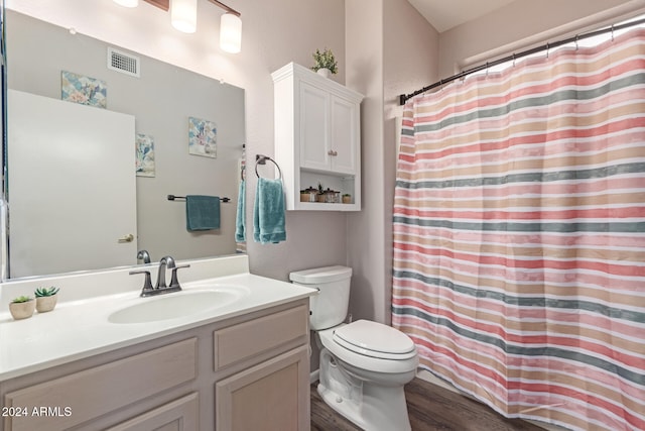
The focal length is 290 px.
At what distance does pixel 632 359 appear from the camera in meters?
1.22

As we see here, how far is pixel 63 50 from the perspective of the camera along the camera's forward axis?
1.08 metres

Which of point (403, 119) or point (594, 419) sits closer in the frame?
point (594, 419)

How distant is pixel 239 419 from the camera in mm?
1005

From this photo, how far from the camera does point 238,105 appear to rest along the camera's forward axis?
1.58 metres

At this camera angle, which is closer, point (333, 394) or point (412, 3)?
point (333, 394)

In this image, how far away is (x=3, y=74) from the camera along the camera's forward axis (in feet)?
3.20

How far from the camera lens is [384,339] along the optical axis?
5.00 feet

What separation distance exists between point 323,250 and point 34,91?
1.60m

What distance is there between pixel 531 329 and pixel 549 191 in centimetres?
70

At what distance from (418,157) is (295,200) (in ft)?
2.98

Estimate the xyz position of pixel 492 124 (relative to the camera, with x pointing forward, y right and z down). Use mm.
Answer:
(1638, 950, -507)

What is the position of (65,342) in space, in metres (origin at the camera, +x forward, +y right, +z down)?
(0.74, -0.65, 0.32)

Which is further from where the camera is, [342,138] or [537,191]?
[342,138]

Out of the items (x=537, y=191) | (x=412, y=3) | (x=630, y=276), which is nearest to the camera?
(x=630, y=276)

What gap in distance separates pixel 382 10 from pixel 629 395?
96.0 inches

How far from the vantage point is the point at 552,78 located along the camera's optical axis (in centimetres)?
143

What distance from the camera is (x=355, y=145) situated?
78.7 inches

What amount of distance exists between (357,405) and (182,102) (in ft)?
5.97

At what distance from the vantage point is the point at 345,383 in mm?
1708

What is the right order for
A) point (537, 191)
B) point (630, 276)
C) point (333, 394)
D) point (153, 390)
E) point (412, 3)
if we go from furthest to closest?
point (412, 3) > point (333, 394) > point (537, 191) > point (630, 276) > point (153, 390)

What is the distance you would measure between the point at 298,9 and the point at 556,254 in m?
2.06

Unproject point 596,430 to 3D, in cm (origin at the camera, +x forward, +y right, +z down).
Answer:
(135, 126, 99)
